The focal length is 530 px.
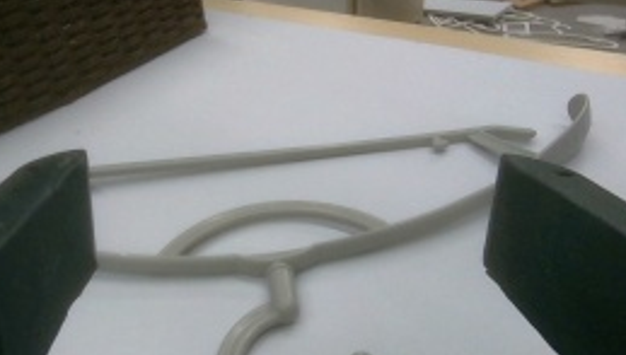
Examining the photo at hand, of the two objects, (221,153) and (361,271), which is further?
(221,153)

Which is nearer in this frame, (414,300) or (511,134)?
(414,300)

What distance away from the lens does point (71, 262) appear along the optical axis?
0.082 m

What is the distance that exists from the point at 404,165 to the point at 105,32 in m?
0.283

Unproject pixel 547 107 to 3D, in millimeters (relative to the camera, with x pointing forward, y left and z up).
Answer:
(385, -160, 49)

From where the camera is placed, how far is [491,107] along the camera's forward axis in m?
0.389

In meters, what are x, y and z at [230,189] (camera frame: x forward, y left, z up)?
(0.322, 0.051, -0.007)

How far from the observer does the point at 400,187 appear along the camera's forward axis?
0.318 metres

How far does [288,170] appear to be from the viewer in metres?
0.336

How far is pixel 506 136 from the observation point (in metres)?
0.356

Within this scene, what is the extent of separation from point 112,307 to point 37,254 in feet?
0.632

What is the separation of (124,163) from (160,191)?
0.038 metres

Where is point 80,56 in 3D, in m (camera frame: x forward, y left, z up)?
(0.420, 0.198, 0.103)

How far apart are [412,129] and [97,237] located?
21.7cm

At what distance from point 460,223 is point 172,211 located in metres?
0.160

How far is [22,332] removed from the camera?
0.067 metres

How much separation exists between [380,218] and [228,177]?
3.89 inches

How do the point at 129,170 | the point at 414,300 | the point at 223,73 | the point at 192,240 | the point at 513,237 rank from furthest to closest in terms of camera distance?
the point at 223,73 > the point at 129,170 > the point at 192,240 > the point at 414,300 > the point at 513,237

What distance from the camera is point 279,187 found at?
0.322 metres

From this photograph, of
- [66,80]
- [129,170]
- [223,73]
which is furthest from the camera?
[223,73]

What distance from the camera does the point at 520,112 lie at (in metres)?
0.383

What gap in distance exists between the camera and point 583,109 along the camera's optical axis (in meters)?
0.351

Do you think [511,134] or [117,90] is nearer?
[511,134]
